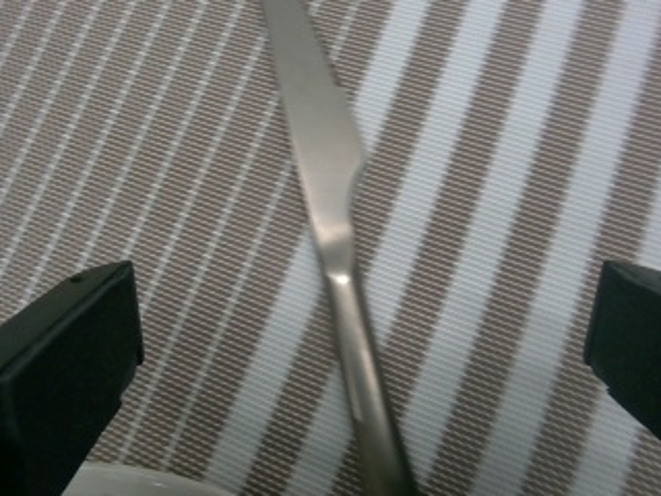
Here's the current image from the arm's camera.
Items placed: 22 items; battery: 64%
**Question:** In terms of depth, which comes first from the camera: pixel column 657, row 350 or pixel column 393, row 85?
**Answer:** pixel column 657, row 350

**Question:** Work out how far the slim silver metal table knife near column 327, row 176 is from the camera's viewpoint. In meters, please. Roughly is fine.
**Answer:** 0.14

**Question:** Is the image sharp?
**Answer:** No, the image looks somewhat soft and blurry.

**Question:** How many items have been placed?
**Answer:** 22 items have been placed.

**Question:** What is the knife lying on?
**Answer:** The knife is lying on a brown and white striped woven surface.

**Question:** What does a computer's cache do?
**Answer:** A cache keeps frequently used data close at hand so it can be accessed faster.

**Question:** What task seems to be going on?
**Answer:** The gripper seems to be positioned over a knife, perhaps to pick it up.

